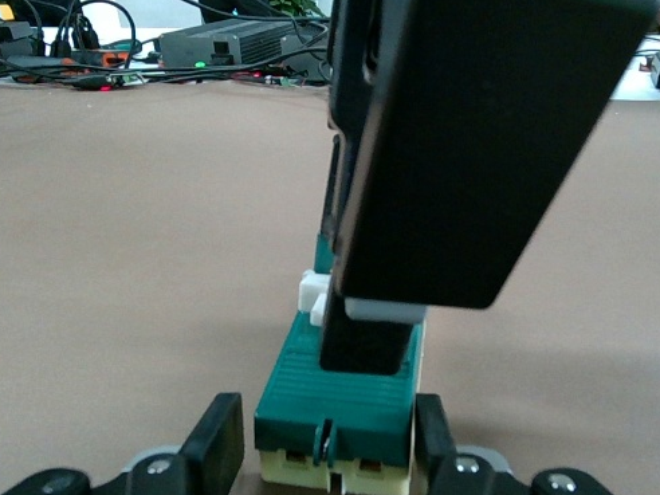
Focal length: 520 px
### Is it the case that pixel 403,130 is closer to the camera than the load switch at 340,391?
yes

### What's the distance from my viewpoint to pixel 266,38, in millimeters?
around 756 mm

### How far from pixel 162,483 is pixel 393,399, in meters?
around 0.06 m

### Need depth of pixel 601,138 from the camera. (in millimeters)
around 433 mm

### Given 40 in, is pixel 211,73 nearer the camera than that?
yes

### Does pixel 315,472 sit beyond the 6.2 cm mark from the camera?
yes

